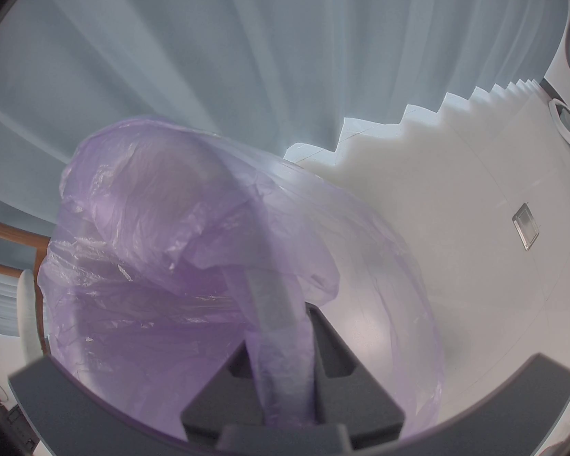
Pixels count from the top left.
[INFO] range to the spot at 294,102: 13.1 in.
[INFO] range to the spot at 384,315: 12.7 in.
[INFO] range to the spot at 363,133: 18.4 in.
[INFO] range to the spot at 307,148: 19.5 in.
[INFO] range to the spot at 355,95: 14.4 in.
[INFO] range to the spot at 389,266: 13.8 in.
